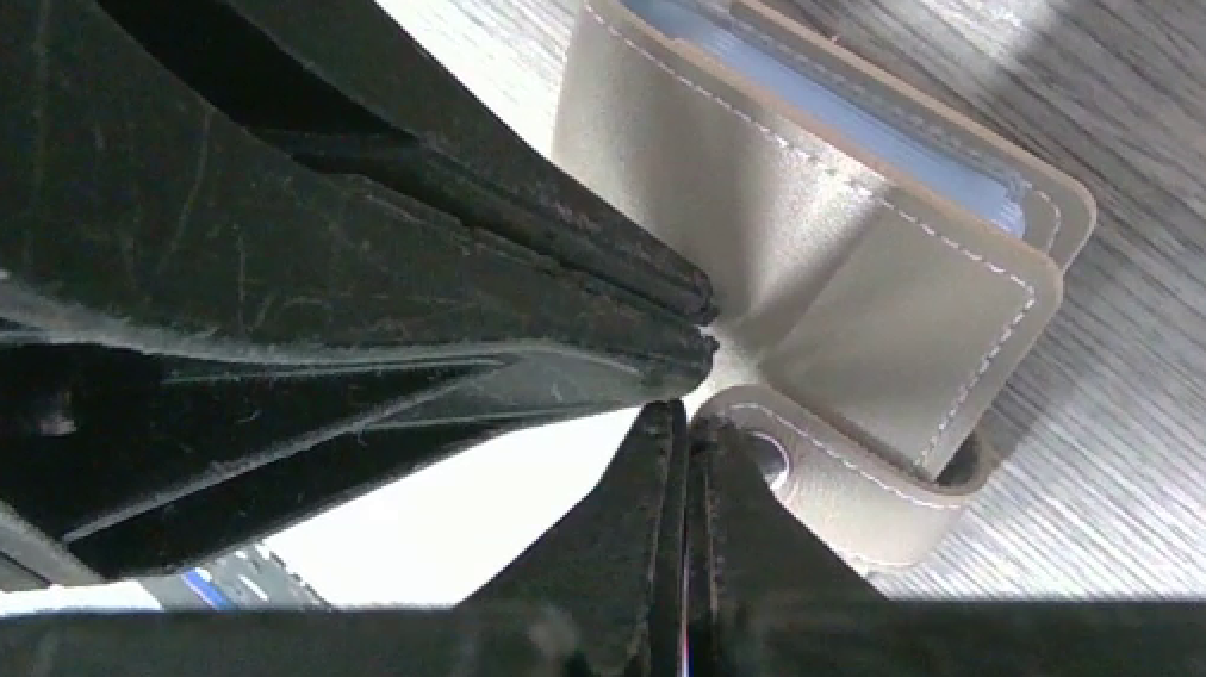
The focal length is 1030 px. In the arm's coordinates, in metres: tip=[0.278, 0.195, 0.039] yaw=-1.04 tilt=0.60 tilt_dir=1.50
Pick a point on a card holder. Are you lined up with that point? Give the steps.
Card holder: pixel (880, 230)
Spot straight below the gripper: (784, 330)
Offset right in the picture ≈ 0.023 m
Offset up in the picture ≈ 0.036 m
Picture right, in the arm's axes = (cos(yaw), sin(yaw)) = (cos(-1.04), sin(-1.04)) = (0.506, -0.862)
Picture up, in the arm's axes = (-sin(yaw), cos(yaw)) = (0.862, 0.506)
Move = offset right * picture right + offset up * picture up = 0.023 * (0.506, -0.862) + 0.036 * (0.862, 0.506) = (0.043, -0.002) m
New position = tip + move = (0.278, 0.195) + (0.043, -0.002) = (0.321, 0.193) m
Length of the move = sqrt(0.043^2 + (-0.002)^2) = 0.043 m
Lined up (within 0.02 m)? 0.043 >= 0.02, so no
